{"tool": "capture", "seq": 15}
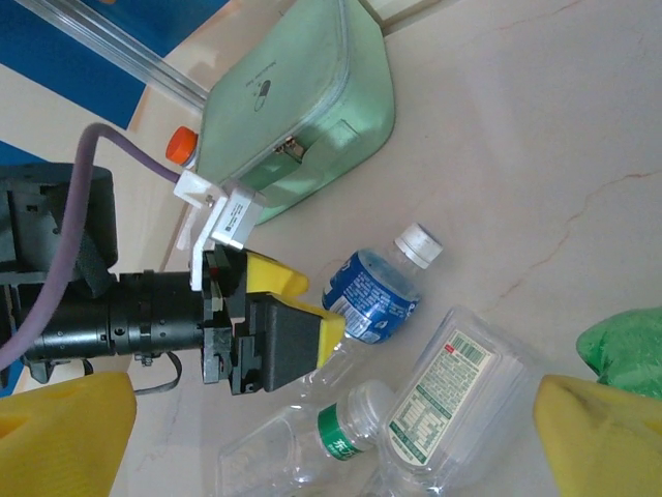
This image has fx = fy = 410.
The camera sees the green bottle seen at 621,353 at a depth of 0.177 metres.
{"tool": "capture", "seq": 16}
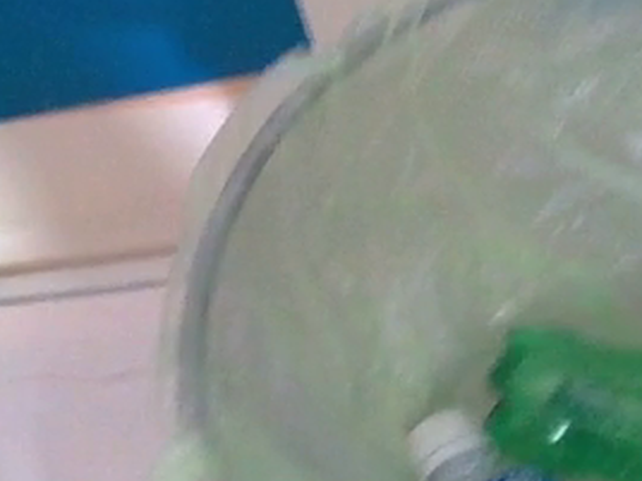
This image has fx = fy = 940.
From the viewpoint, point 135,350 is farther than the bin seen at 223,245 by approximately 0.337 metres.
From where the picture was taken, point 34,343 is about 0.622 metres away.
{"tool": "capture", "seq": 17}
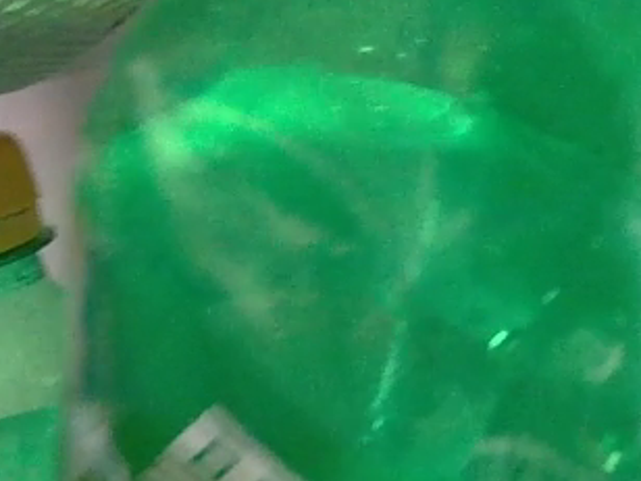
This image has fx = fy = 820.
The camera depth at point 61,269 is 0.172 metres.
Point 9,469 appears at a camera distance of 0.129 metres.
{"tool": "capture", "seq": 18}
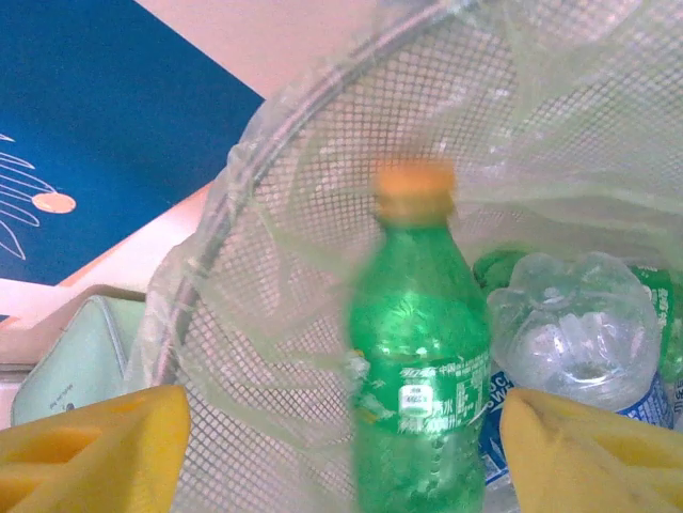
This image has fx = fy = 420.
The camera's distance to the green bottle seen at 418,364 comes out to 0.135 metres.
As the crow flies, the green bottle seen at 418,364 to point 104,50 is 0.268 metres.
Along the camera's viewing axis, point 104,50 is 0.260 metres out.
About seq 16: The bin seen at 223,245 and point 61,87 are 0.321 metres apart.
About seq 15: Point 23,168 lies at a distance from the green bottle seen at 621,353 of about 0.318 metres.
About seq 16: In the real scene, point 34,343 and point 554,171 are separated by 0.394 metres, point to point.
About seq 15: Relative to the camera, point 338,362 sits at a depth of 0.356 metres.
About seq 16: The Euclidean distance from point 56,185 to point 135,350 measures 0.121 metres.
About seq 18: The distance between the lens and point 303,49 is 0.288 metres.
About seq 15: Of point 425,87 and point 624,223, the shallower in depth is point 624,223.
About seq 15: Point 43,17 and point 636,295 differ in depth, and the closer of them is point 636,295.
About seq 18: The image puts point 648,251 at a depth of 0.215 metres.
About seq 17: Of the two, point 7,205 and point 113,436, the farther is point 7,205.
